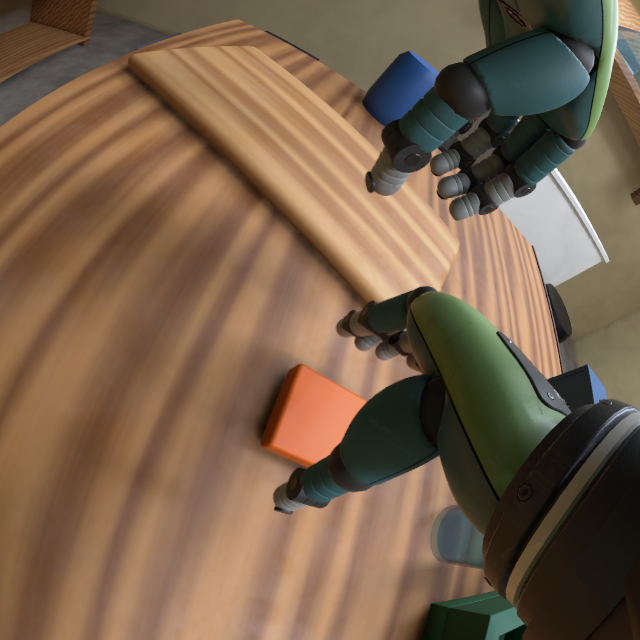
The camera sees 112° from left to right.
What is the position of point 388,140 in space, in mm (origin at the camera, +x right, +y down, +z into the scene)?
(27, -72, 115)

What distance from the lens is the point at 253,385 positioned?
0.801 feet

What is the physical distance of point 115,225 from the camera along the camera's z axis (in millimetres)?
228

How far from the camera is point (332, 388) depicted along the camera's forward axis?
25.5 cm

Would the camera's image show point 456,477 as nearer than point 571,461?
No

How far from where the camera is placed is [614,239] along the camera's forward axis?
7.792 ft

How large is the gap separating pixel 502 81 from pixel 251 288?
240 millimetres

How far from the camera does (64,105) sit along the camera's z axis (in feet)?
0.755

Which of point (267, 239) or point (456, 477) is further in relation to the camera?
point (267, 239)

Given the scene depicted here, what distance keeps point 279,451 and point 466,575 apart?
0.947 ft

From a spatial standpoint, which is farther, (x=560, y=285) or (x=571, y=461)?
(x=560, y=285)

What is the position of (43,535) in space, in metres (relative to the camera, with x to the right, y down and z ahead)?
(-0.172, 0.134, 0.120)

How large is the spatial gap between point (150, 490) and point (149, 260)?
0.564 ft

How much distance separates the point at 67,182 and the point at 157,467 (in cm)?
25.1

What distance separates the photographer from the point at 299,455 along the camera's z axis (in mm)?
218

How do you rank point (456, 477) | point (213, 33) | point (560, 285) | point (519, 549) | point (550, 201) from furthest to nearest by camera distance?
point (560, 285) > point (550, 201) > point (213, 33) > point (456, 477) > point (519, 549)

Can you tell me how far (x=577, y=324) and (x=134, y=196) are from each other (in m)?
4.938

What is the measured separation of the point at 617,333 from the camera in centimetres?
314.8

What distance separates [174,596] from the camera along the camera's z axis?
0.482 ft

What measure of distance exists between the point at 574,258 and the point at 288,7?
8.790ft

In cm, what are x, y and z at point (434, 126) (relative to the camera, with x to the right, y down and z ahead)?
(4.1, -7.0, 9.9)

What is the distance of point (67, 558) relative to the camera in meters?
0.122

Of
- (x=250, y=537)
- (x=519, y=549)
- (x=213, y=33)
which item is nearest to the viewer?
(x=519, y=549)
